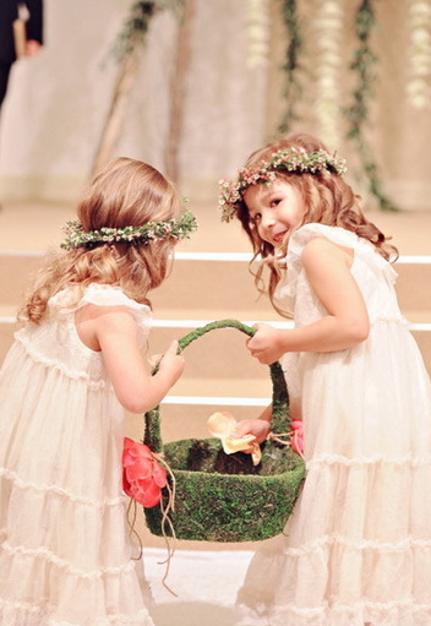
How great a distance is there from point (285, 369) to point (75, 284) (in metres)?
1.01

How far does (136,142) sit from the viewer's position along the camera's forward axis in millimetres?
14858

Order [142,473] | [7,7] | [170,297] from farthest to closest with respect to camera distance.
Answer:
[7,7]
[170,297]
[142,473]

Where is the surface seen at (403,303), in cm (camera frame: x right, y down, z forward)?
(79, -4, 962)

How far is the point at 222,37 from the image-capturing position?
1467 centimetres

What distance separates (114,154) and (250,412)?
651cm

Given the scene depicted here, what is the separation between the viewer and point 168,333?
28.7 feet

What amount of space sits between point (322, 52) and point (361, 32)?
86 centimetres

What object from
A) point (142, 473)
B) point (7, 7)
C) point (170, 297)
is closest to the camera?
point (142, 473)

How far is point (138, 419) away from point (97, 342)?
2999 millimetres

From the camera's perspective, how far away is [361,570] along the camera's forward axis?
18.4 ft

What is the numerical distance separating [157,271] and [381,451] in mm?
713

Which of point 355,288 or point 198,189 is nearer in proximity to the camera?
point 355,288

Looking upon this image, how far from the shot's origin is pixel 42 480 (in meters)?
5.26

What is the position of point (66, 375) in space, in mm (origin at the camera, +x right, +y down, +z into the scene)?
(-344, 144, 5320)

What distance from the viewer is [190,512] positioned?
5205 mm

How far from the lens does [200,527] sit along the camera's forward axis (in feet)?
17.1

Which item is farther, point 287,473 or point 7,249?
point 7,249

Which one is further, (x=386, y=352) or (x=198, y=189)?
(x=198, y=189)

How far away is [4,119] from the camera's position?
587 inches

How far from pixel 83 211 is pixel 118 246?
4.6 inches

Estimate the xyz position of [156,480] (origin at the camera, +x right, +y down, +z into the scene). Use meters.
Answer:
(-0.13, 0.38, 5.19)

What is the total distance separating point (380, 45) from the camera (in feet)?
48.6
